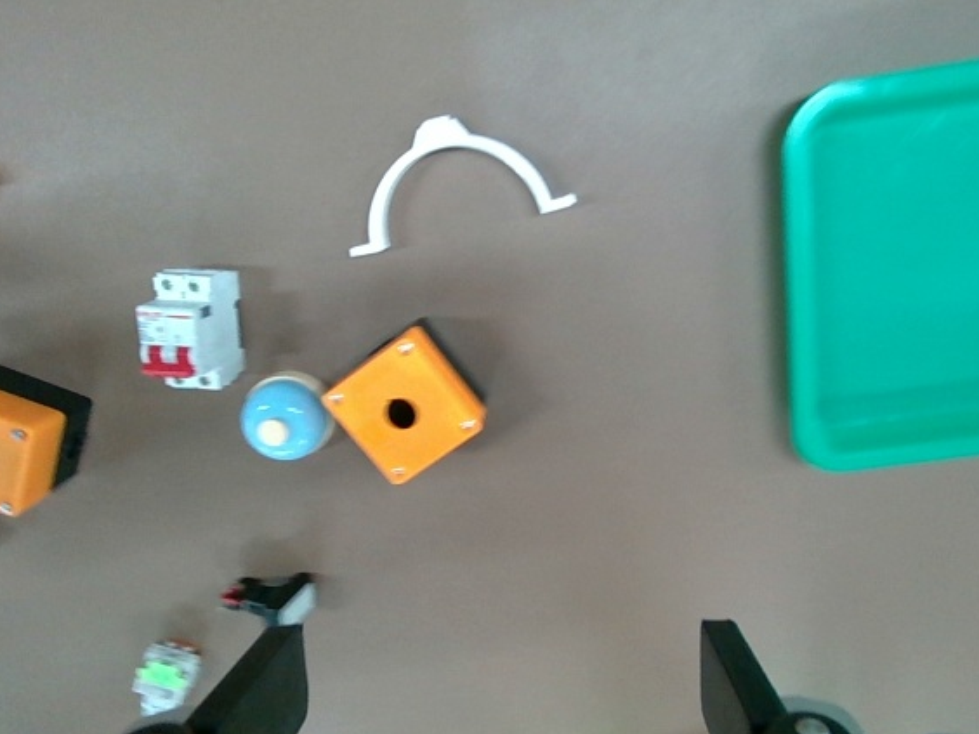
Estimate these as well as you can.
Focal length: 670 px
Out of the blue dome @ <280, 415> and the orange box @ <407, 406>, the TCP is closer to the orange box.
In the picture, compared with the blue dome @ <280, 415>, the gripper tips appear lower.
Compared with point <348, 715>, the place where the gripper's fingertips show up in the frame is higher.
